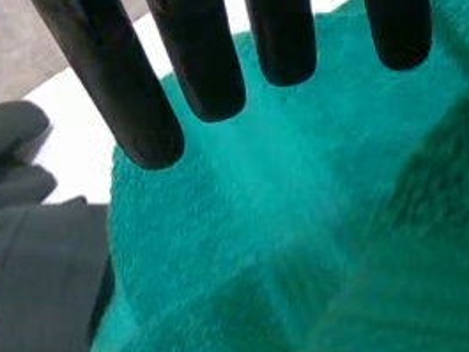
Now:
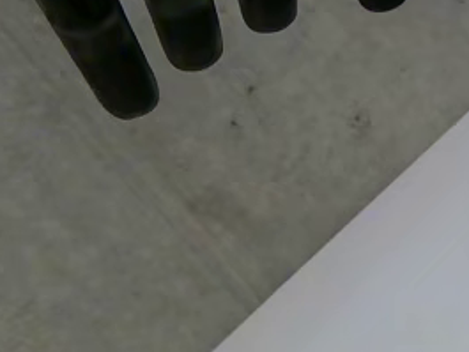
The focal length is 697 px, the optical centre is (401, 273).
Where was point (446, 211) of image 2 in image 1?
out of view
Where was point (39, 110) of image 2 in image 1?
out of view
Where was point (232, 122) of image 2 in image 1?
out of view
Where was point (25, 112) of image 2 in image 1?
out of view
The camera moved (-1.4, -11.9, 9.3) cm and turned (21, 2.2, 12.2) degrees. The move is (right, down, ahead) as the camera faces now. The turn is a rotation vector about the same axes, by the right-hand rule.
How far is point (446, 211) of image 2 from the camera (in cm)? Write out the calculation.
Match in image 1: out of view, so can't triangulate
Estimated depth ≈ 56.9 cm
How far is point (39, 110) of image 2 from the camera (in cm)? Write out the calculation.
Match in image 1: out of view, so can't triangulate
Estimated depth ≈ 59.5 cm
